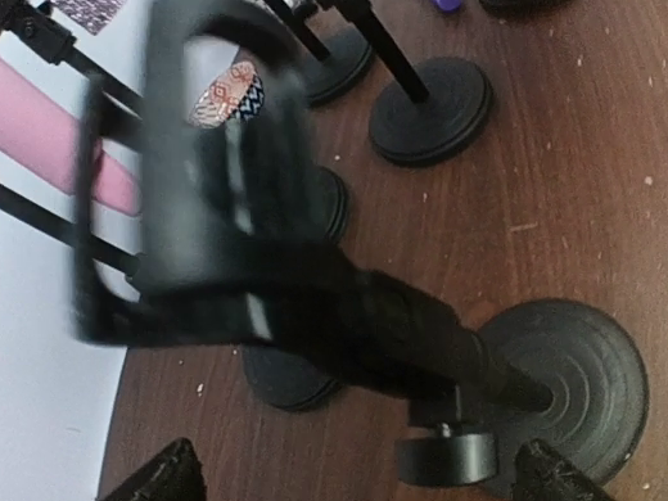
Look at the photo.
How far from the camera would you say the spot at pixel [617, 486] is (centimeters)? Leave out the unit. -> 16
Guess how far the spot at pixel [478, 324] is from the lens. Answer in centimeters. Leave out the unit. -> 25
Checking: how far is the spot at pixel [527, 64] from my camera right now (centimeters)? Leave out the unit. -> 31
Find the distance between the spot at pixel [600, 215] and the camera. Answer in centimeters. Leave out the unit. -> 23
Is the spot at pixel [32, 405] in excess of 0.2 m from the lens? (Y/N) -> Y
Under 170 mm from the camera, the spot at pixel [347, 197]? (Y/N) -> N
